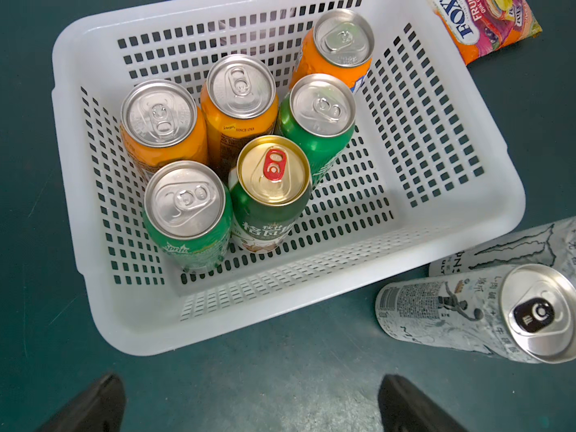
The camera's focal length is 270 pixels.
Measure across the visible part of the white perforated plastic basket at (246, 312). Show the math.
True size ≈ 35.2 cm
Edge pixels: (66, 203), (470, 76)
Size in the image = √((470 - 66)² + (203 - 76)²) = 423 px
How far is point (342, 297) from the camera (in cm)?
29.9
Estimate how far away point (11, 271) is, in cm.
27.8
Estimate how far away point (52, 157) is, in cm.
30.9
